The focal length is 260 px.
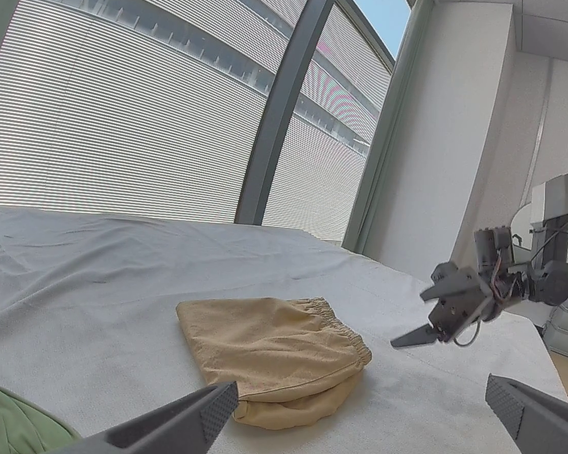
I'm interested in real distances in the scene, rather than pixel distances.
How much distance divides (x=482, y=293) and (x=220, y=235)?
0.96 meters

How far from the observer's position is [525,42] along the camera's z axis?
1732 mm

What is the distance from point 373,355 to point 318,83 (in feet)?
5.57

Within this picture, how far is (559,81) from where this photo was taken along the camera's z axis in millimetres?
1621

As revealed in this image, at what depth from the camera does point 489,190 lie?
6.919ft

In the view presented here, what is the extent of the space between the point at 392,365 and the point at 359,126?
2.01m

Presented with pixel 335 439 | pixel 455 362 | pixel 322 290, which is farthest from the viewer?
pixel 322 290

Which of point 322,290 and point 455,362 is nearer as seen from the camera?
point 455,362

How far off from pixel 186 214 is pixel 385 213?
5.094 feet

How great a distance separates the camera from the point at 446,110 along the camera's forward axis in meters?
1.83

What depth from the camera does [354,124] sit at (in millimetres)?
1996

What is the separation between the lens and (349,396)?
31.4 cm

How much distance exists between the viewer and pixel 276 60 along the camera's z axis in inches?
57.35

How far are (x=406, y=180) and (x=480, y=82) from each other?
1075 mm

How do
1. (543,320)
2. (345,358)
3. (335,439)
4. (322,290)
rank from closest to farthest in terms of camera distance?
(335,439)
(345,358)
(322,290)
(543,320)

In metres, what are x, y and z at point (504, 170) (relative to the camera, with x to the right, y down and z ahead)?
(2.127, -0.627, 2.017)

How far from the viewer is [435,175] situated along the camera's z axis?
1877 millimetres

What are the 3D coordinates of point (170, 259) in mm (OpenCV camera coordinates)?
(-294, 79, 679)

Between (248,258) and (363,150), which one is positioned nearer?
(248,258)

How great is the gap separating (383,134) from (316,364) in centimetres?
210.2

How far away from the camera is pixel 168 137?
3.913 ft

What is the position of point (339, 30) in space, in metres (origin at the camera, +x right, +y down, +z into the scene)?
(0.318, -1.420, 1.651)
